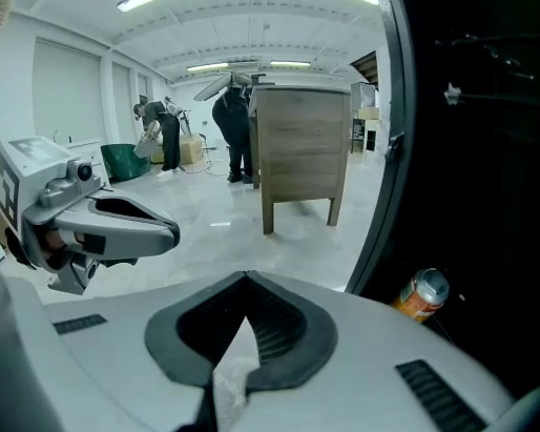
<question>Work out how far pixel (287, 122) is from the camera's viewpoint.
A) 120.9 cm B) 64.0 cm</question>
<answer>B</answer>
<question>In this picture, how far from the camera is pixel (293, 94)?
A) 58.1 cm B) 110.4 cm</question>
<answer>A</answer>
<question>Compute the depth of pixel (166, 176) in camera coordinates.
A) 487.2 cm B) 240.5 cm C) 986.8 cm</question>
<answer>B</answer>
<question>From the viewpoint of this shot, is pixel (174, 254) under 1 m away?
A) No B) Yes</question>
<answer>B</answer>
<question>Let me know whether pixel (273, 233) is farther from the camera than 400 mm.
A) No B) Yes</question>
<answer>B</answer>
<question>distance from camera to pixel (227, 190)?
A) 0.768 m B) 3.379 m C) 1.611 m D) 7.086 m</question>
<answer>C</answer>
